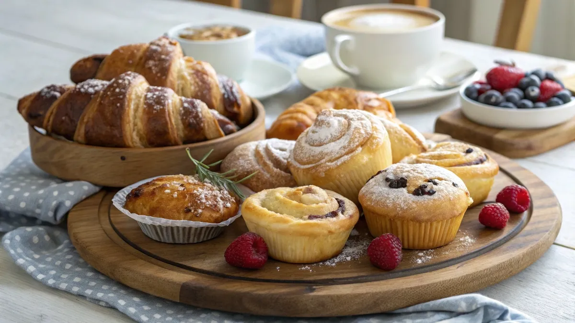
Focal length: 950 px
(1) Quick check: how far is the wooden bowl near (133, 159) from the golden croissant near (123, 113)?
Solution: 3.4 centimetres
(2) Give me the range from the camera to the round wooden platter near (316, 280).
Solution: 59.2 centimetres
(3) What's the depth to the wooden basket of croissants?
Solution: 69.4 centimetres
(4) How far does the golden croissant near (123, 113) lie from the point of view of this shot?
Solution: 68.7 centimetres
(5) depth from camera for the wooden bowl near (133, 159)
Solution: 68.8 centimetres
(6) Compute the depth of the white saucer near (332, 77) in camera coordinates.
Solution: 98.3 centimetres
